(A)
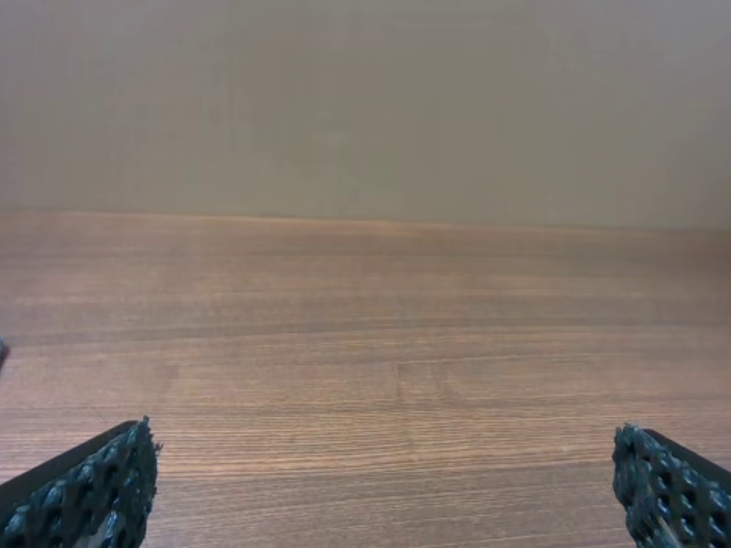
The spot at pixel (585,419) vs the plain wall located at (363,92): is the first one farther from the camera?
No.
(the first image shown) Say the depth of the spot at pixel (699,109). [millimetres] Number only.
597
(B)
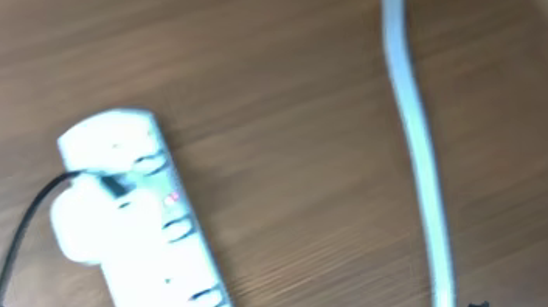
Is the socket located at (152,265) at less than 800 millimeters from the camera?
Yes.
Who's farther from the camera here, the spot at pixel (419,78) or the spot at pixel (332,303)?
spot at pixel (419,78)
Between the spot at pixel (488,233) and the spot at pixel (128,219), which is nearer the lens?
spot at pixel (128,219)
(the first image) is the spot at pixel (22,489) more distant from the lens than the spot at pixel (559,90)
No.
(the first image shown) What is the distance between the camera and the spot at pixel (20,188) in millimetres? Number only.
582
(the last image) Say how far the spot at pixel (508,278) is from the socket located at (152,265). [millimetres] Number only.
262
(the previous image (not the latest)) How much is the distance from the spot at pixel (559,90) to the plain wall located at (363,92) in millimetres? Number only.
234
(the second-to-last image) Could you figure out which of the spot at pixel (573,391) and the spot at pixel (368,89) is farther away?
spot at pixel (368,89)
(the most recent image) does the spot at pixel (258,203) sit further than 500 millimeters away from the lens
No.
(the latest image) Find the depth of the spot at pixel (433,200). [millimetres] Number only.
397
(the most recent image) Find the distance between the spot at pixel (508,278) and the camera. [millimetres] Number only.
382
